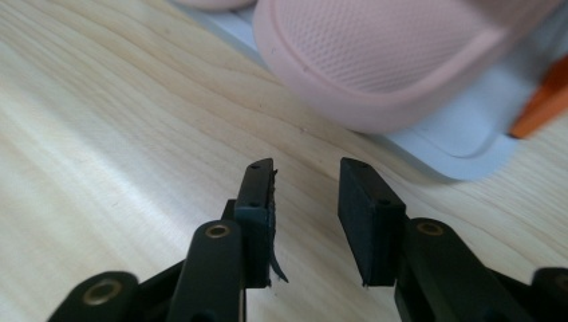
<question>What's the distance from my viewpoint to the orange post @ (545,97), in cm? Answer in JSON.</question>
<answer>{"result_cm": 11.5}</answer>
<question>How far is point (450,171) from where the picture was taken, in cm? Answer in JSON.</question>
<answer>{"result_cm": 12.4}</answer>
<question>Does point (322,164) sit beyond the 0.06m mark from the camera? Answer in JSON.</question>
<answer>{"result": true}</answer>
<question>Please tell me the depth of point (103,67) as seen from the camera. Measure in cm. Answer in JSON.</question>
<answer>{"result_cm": 15.3}</answer>
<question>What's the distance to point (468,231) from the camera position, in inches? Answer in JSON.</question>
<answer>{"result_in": 5.2}</answer>
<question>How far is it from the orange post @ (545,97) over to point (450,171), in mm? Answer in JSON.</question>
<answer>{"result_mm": 45}</answer>
